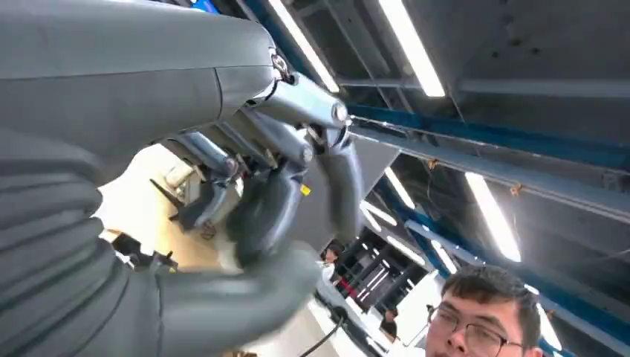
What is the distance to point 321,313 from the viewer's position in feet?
1.45

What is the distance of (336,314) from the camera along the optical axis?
43.6 centimetres

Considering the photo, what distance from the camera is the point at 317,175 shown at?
23.65 inches

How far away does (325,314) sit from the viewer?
440mm
